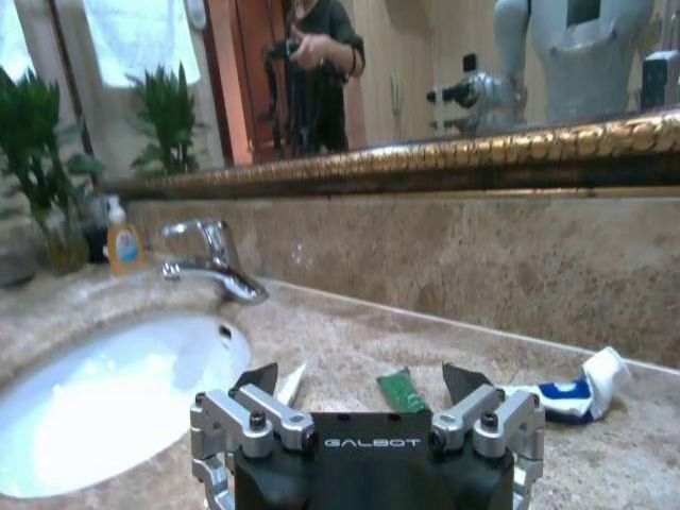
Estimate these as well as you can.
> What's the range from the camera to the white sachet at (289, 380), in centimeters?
39.0 cm
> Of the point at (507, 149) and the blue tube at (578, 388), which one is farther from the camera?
The point at (507, 149)
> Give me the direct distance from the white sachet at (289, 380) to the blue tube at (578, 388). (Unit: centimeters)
28.1 cm
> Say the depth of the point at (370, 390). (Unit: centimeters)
37.4 cm
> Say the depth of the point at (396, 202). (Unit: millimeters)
478 mm
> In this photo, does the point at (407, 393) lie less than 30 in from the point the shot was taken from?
Yes
